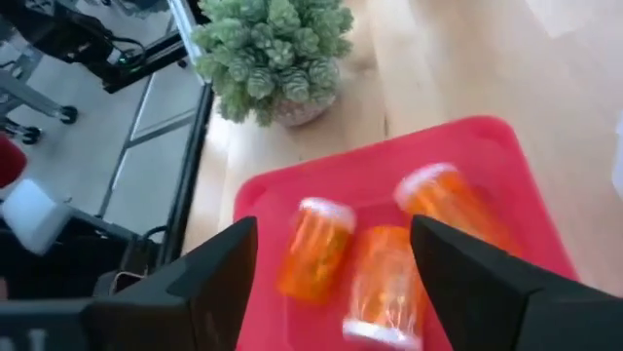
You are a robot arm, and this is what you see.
<question>Along the tool's up/down axis, how far is the pot at pixel (304, 110) from the gripper's pointing line in centimeters?</question>
<answer>1 cm up</answer>
<question>need to line the fingers up with the red bin at pixel (390, 146), which way, left or right?
(a) right
(b) left</question>
<answer>a</answer>
<question>Tell me how far into the scene the red bin at pixel (390, 146) sits, measured from the camera.
(a) 20 cm
(b) 44 cm
(c) 9 cm</question>
<answer>a</answer>
<question>In this wrist-cam shot, is the pot at pixel (304, 110) on the left or the right side of the fingers?
(a) left
(b) right</question>
<answer>a</answer>
